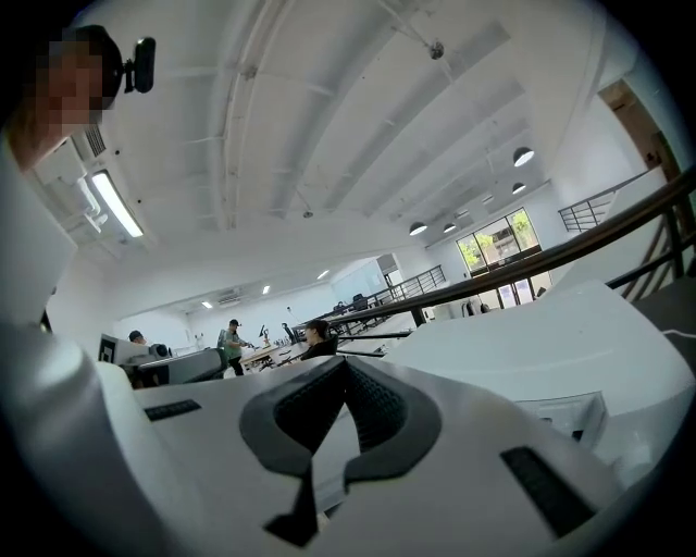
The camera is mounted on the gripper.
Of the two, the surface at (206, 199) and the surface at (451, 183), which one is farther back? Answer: the surface at (451, 183)
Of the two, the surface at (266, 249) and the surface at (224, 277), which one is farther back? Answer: the surface at (266, 249)
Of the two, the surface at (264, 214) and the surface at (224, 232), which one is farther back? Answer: the surface at (264, 214)
